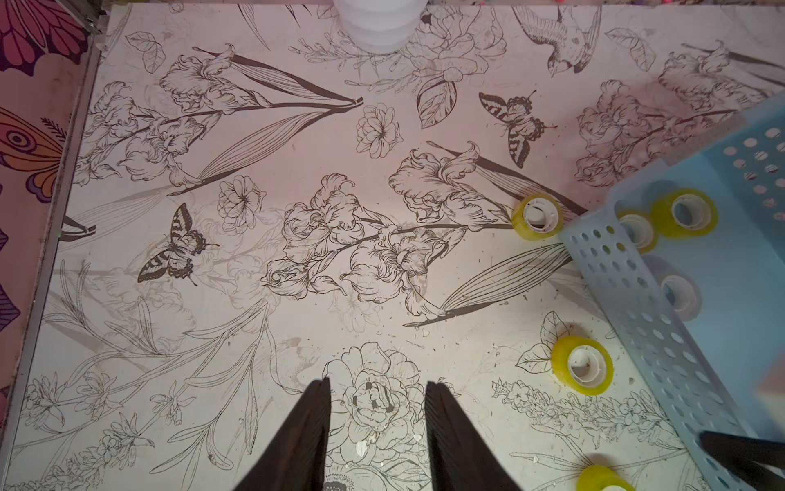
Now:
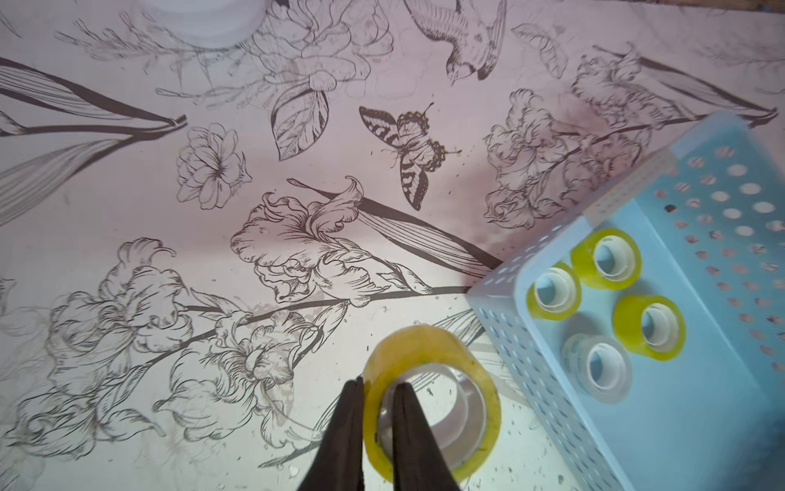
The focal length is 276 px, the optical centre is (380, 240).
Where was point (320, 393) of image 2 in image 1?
[445, 285]
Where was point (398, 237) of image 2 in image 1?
[505, 186]
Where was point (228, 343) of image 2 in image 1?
[386, 244]
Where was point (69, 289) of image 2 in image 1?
[294, 200]
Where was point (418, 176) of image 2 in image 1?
[522, 143]
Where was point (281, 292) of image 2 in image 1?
[420, 216]
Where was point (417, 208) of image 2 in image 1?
[520, 166]
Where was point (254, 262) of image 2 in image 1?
[403, 194]
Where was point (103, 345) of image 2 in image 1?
[312, 236]
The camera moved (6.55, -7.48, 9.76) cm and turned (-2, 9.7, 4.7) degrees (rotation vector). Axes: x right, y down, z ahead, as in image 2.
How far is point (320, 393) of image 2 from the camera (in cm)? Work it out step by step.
In image 1: (445, 285)
Lens distortion: small, but non-square pixels can throw off triangulation
Estimated depth ≈ 20.3 cm
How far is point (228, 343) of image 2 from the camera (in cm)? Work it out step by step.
In image 1: (386, 244)
Lens distortion: small
Without the rotation = (386, 244) rotated by (2, -9.7, -4.7) degrees = (339, 236)
Parallax in x = 339 - 228 = 111 px
Pixels from centre = 339 - 380 = -41 px
Depth = (focal length × move right - pixels from centre × move ahead) / parallax = (276 × 6.55 - (-41) × 9.76) / 111 = (1807.8 - (-400.16)) / 111 = 2207.96 / 111 = 19.9 cm
